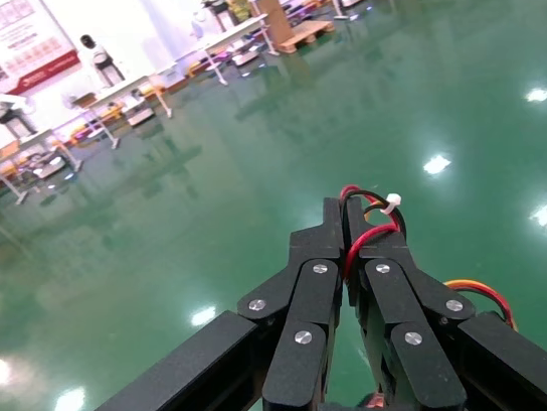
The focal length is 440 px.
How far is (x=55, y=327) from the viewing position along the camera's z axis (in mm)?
3213

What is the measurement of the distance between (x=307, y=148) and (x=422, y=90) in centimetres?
98.6

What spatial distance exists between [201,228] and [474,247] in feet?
6.515

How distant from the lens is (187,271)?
118.05 inches

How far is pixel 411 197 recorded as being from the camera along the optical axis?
2.425 meters

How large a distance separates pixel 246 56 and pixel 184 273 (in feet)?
14.355

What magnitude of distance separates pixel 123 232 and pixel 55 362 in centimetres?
123.0

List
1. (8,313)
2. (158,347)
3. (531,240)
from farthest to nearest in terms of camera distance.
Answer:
(8,313)
(158,347)
(531,240)

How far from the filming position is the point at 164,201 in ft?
12.893

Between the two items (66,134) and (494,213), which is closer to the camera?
(494,213)

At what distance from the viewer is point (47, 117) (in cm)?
674.1

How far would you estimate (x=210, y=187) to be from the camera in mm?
3738

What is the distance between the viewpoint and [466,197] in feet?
7.294

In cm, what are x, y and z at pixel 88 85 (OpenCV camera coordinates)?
(-271.9, -178.5, 679.6)

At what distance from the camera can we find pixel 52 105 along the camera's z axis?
22.050 feet

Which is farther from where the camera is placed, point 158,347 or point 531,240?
point 158,347

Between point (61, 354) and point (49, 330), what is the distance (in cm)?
34.0

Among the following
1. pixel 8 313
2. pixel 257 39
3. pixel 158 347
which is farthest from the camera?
pixel 257 39

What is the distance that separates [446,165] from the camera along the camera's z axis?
247.2 cm

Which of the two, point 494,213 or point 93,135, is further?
point 93,135

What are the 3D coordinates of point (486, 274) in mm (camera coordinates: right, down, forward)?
(937, 305, 1841)

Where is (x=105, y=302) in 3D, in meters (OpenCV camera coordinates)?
(-1.166, 0.679, 3.172)

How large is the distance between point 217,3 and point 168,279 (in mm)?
4650
